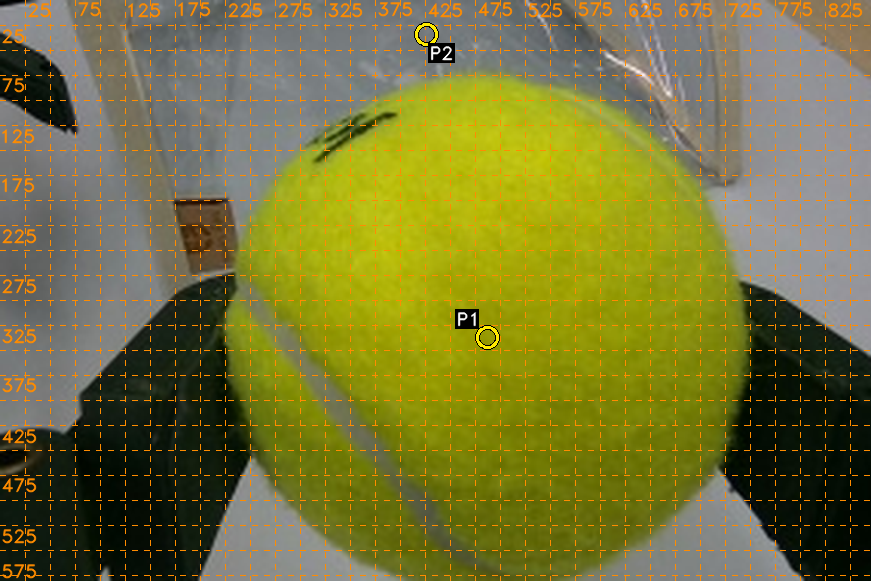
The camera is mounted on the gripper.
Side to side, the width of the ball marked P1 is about 6 cm.
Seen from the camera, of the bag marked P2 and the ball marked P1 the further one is the bag.
